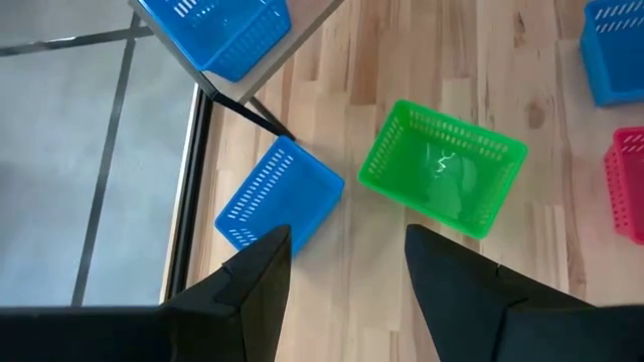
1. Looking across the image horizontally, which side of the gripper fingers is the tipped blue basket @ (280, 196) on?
Left.
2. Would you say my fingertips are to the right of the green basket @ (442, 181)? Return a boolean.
False
